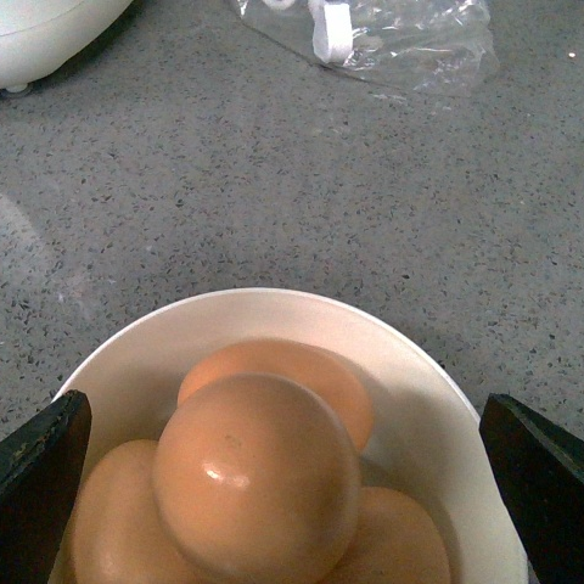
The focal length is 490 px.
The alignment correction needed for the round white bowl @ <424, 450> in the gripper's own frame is 4 centimeters to the right and 3 centimeters down.
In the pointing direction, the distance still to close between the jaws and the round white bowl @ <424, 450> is 2 centimeters.
